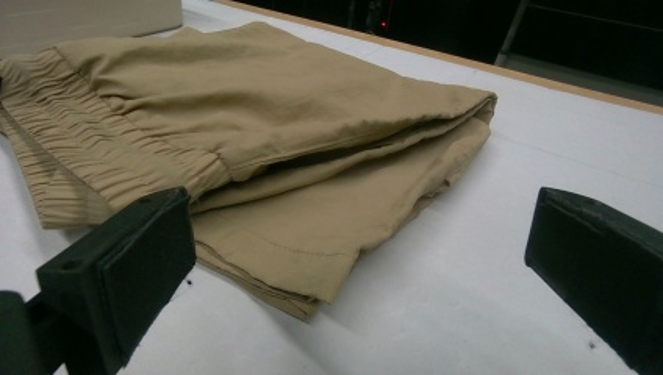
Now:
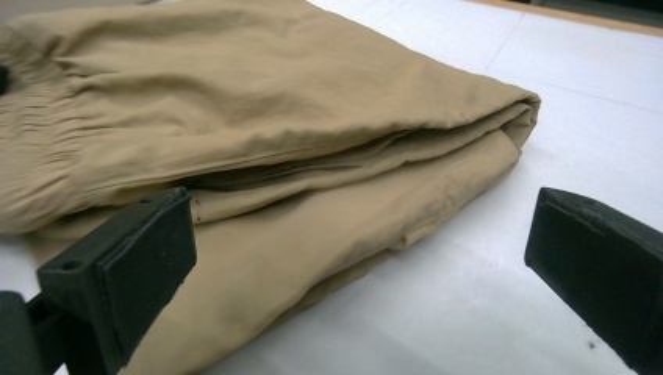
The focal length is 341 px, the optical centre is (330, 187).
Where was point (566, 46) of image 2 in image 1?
[510, 101]
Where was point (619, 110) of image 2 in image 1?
[551, 160]
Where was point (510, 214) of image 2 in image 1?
[443, 252]
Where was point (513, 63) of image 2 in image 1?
hidden
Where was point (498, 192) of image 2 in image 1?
[433, 232]
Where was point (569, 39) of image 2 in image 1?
[514, 95]
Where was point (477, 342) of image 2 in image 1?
out of view
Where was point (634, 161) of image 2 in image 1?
hidden
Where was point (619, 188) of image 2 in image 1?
hidden
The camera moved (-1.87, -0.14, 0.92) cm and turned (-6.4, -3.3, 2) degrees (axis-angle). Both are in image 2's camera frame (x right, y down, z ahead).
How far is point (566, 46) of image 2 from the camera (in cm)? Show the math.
In image 1: (510, 101)
Lens distortion: small
With the camera's turn undone = (510, 101) rotated by (6.4, 3.3, -2) degrees = (539, 48)
Shift in x = 539 − 566 = -27 px
Pixels from centre = 539 − 330 = 209 px
Depth = (focal length × move right − pixels from centre × move ahead) ÷ shift = (341 × (-1.87) − 209 × 0.92) ÷ (-27) = (-637.67 − 192.28) ÷ (-27) = -829.95 ÷ (-27) = 30.7 cm
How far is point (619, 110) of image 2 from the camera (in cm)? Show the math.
In image 1: (551, 160)
Lens distortion: small
With the camera's turn undone = (551, 160) rotated by (6.4, 3.3, -2) degrees = (582, 111)
Shift in x = 582 − 619 = -37 px
Pixels from centre = 582 − 330 = 252 px
Depth = (focal length × move right − pixels from centre × move ahead) ÷ shift = (341 × (-1.87) − 252 × 0.92) ÷ (-37) = (-637.67 − 231.84) ÷ (-37) = -869.51 ÷ (-37) = 23.5 cm
